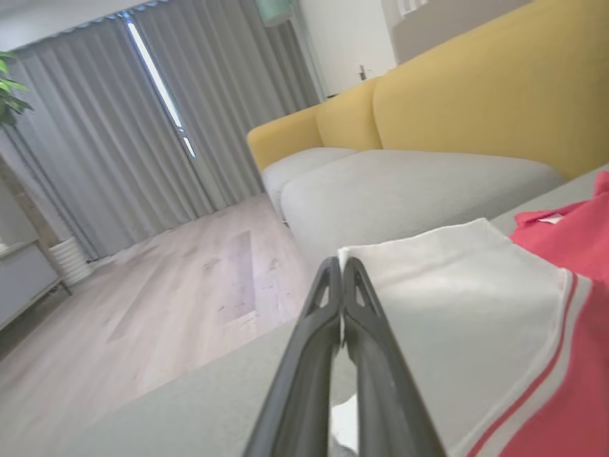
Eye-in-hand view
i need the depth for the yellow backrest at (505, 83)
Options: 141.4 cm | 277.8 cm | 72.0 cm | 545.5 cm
72.0 cm

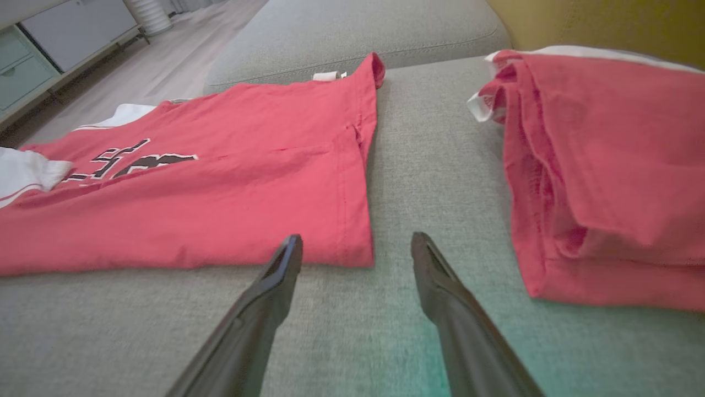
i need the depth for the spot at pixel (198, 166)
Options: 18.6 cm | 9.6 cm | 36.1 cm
18.6 cm

